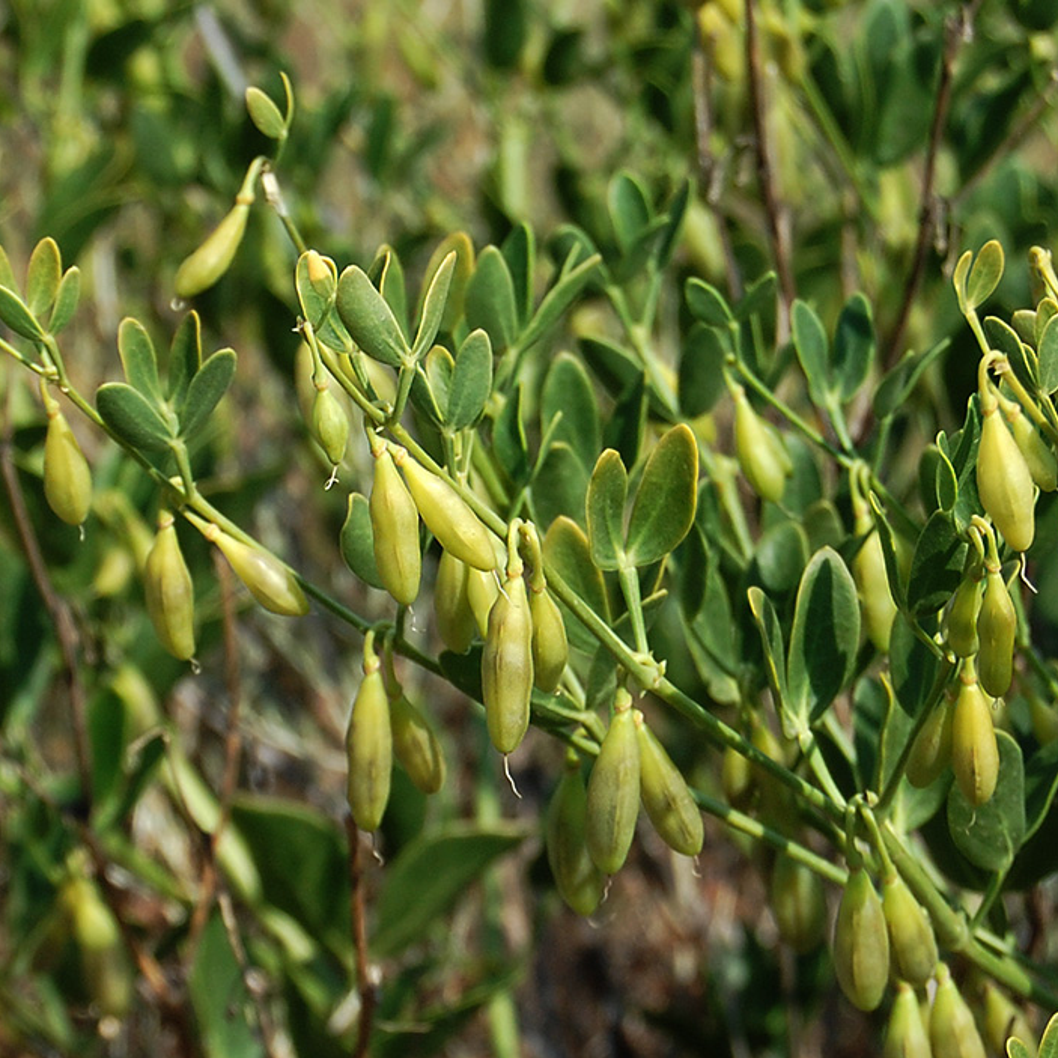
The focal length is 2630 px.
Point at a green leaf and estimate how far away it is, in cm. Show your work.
Location: (822, 635)
Edge pixels: (810, 723), (833, 550)
Apparent span = √((833 - 810)² + (723 - 550)²) = 175 px
Real span ≈ 2.6 cm
Depth = focal length · real span / apparent span = 2630 · 2.6 / 175 = 39.1 cm
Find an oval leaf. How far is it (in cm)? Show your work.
Location: (664, 498)
Edge pixels: (644, 565), (684, 425)
Apparent span = √((684 - 644)² + (565 - 425)²) = 146 px
Real span ≈ 2.1 cm
Depth = focal length · real span / apparent span = 2630 · 2.1 / 146 = 37.8 cm
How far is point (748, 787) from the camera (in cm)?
41.5
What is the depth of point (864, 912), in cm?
37.0
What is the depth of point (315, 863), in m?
0.507
